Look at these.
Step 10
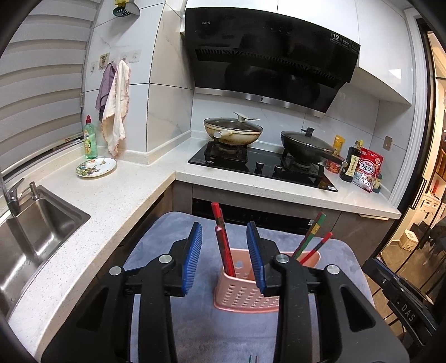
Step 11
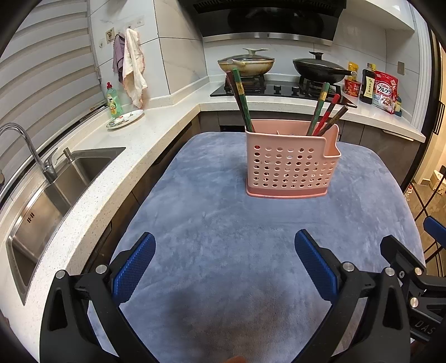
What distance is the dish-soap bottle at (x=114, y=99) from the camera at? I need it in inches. 28.1 inches
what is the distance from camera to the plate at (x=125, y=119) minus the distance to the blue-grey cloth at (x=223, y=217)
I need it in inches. 14.7 inches
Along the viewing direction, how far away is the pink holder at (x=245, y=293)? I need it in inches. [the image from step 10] 9.4 inches
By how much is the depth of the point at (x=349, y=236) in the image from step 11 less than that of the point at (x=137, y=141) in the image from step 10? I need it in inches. 16.4 inches
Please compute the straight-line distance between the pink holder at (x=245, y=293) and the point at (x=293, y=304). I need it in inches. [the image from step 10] 9.3 inches
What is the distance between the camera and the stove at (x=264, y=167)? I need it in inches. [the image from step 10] 32.9 inches
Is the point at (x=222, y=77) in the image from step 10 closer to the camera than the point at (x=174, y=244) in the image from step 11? no
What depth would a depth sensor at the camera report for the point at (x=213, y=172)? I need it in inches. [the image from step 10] 28.6 inches
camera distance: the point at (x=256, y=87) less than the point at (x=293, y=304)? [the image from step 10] no
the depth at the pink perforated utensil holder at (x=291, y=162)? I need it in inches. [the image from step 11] 11.0 inches
